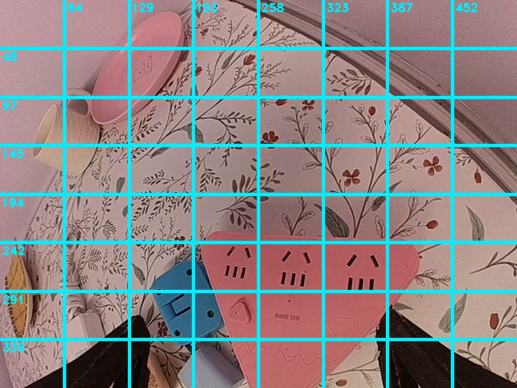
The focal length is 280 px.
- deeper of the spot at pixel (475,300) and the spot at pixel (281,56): The spot at pixel (281,56)
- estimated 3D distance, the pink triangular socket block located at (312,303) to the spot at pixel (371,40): 277 millimetres
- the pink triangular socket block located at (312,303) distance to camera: 151 millimetres
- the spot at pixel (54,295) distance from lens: 356 millimetres
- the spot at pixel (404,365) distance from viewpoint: 74 millimetres
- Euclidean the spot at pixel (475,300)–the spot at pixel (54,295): 552 millimetres
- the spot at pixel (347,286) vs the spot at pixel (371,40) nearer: The spot at pixel (347,286)
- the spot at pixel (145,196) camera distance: 293 millimetres
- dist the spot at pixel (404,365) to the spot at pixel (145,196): 289 millimetres
